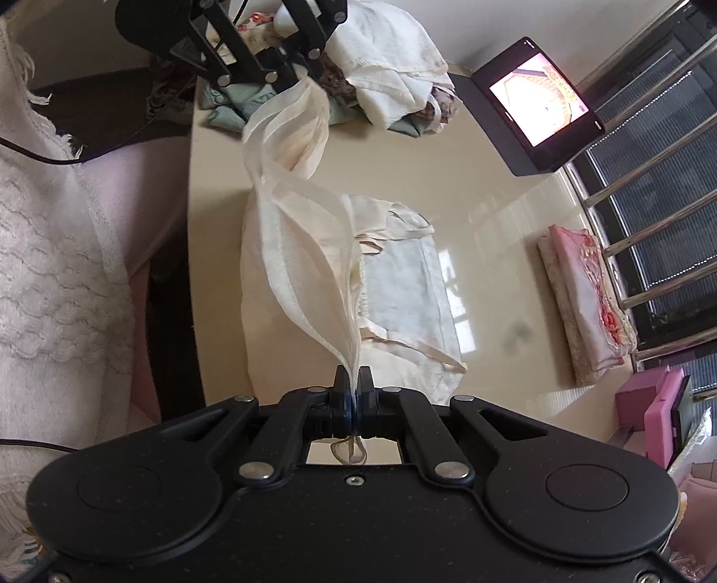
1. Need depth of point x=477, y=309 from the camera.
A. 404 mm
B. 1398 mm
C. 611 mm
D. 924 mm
A.
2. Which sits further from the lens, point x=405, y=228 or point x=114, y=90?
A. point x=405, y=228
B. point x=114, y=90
B.
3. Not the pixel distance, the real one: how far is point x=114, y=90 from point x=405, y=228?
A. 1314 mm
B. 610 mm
A.
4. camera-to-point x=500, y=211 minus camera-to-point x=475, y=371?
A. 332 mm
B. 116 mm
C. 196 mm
B.
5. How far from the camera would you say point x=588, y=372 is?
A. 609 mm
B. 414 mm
B.
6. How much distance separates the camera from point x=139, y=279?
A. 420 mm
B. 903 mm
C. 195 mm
A.
